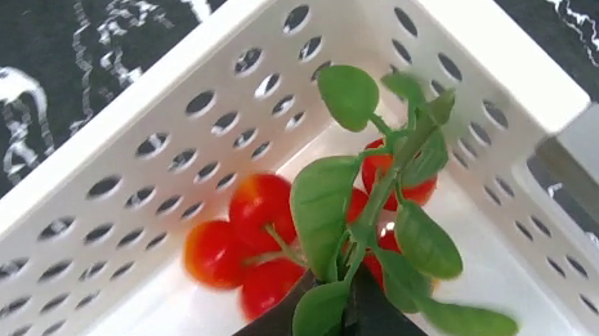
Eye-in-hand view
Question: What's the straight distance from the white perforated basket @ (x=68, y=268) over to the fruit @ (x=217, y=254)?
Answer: 1.6 inches

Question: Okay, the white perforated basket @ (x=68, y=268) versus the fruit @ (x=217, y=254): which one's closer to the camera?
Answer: The white perforated basket

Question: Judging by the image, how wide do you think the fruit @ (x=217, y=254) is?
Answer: 0.8 inches

